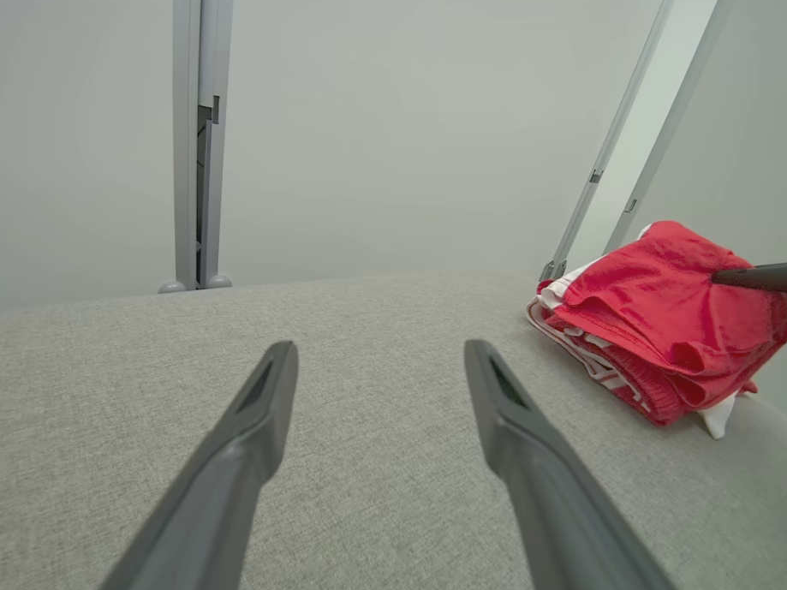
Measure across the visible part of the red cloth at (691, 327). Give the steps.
Actual size ≈ 14.3 cm
Endpoints: (611, 253), (748, 381)
Size in the image = √((748 − 611)² + (381 − 253)²) = 187 px
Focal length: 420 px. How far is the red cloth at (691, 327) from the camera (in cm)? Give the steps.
Distance = focal length × actual size ÷ size in the image = 420 × 14.3 ÷ 187 = 32.1 cm
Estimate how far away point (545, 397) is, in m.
0.32
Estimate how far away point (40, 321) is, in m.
0.28
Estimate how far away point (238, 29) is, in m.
0.53
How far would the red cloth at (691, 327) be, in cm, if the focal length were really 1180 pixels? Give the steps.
Distance = focal length × actual size ÷ size in the image = 1180 × 14.3 ÷ 187 = 90.2 cm
